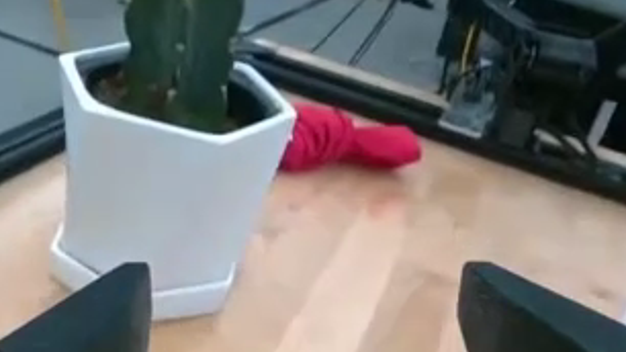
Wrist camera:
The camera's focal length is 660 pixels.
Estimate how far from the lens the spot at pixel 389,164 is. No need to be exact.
about 0.68 m
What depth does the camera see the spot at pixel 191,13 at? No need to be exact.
about 0.35 m
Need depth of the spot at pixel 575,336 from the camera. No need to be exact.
about 0.08 m
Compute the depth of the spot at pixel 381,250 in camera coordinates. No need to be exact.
about 0.56 m
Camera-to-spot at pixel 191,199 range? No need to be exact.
about 0.36 m
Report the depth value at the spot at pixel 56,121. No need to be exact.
about 0.59 m
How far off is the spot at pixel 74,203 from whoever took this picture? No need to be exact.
about 0.38 m
